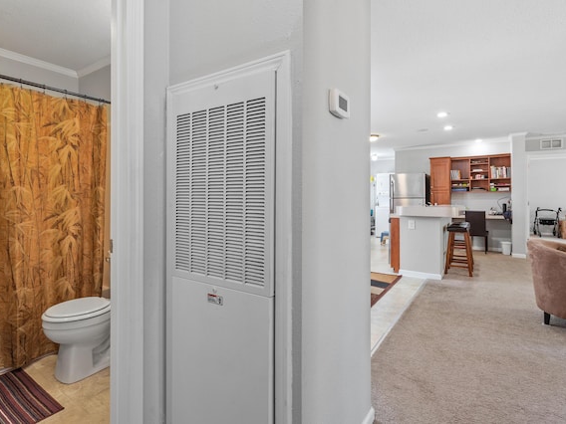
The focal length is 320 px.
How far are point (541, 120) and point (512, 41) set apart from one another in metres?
3.57

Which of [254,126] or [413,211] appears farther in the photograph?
[413,211]

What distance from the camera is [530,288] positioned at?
4.14 meters

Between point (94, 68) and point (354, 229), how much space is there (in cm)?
265

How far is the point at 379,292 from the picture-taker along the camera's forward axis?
4.04 metres

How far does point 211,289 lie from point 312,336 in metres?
0.39

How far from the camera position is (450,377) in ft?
6.94

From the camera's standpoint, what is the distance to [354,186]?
1388 millimetres

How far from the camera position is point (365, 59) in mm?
1485

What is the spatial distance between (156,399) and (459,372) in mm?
1940

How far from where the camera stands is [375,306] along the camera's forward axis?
353 centimetres

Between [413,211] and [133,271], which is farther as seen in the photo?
[413,211]

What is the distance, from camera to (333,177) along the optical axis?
119 cm

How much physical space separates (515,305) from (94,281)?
4.16 m

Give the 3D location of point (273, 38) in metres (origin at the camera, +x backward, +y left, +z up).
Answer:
(-1.06, 0.03, 0.57)

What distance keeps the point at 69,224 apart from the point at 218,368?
77.5 inches

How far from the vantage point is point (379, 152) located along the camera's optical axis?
8.80 meters

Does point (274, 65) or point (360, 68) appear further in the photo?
point (360, 68)

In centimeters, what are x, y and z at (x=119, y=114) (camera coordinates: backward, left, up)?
(-123, 64, 38)

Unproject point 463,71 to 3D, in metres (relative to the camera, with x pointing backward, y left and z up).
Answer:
(-3.26, -1.81, 1.41)

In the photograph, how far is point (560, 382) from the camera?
6.80ft

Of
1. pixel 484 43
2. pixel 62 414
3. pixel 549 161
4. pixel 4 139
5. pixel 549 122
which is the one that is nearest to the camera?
pixel 62 414

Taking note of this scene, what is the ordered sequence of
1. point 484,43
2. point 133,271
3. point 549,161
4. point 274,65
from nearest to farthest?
1. point 274,65
2. point 133,271
3. point 484,43
4. point 549,161
